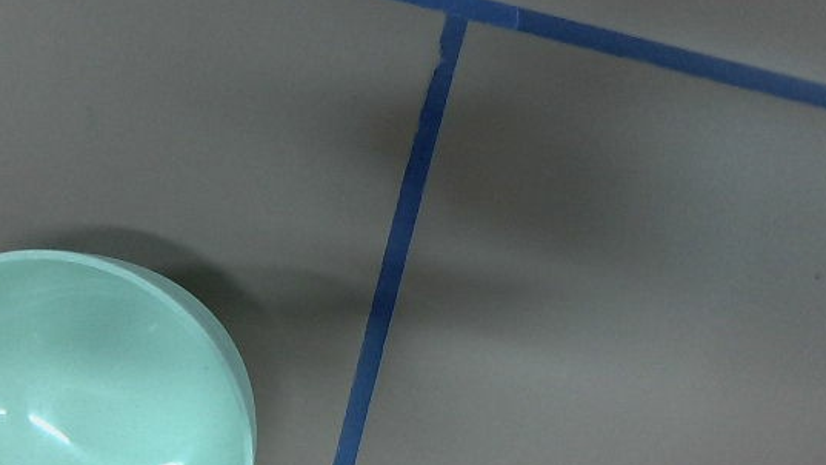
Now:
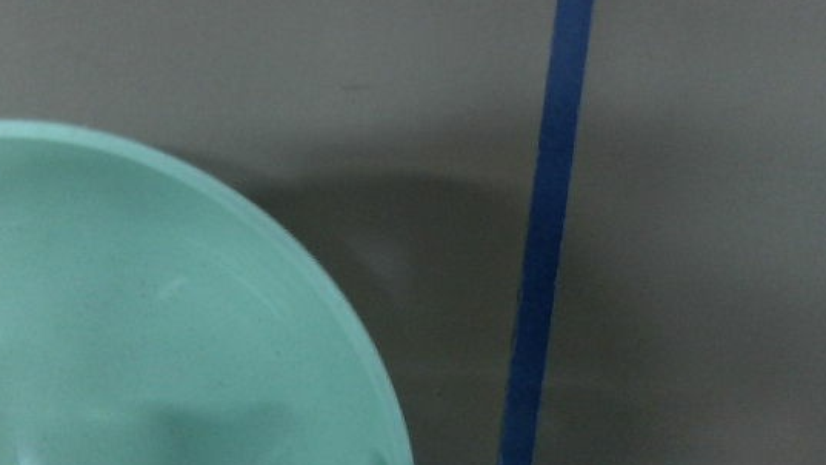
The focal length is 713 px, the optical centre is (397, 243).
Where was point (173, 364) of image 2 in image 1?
[142, 365]
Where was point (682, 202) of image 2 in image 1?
[464, 306]
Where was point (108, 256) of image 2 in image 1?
[109, 296]
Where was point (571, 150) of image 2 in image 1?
[400, 266]
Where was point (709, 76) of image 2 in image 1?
[488, 233]
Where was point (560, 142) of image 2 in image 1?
[394, 261]
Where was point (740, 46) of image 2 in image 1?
[509, 218]
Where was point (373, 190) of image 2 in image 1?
[276, 274]
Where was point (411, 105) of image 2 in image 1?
[305, 226]
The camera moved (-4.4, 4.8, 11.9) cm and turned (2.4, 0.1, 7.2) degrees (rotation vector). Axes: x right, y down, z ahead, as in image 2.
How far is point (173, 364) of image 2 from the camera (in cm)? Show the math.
In image 1: (142, 365)
Lens distortion: small
Without the rotation = (142, 365) rotated by (-2.4, -0.1, -7.2) degrees = (158, 427)
Parallax in y = 427 - 364 = 63 px
Pixels from centre = 427 - 243 = 184 px
Depth = (focal length * move down - pixels from centre * move ahead) / parallax = (713 * 4.8 - 184 * 11.9) / 63 = (3422.4 - 2189.6) / 63 = 1232.8 / 63 = 19.6 cm
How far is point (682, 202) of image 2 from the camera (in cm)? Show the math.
In image 1: (464, 306)
Lens distortion: small
Without the rotation = (464, 306) rotated by (-2.4, -0.1, -7.2) degrees = (472, 327)
Parallax in x = 472 - 682 = -210 px
Pixels from centre = 472 - 397 = 75 px
Depth = (focal length * move right - pixels from centre * move ahead) / parallax = (713 * (-4.4) - 75 * 11.9) / (-210) = (-3137.2 - 892.5) / (-210) = -4029.7 / (-210) = 19.2 cm
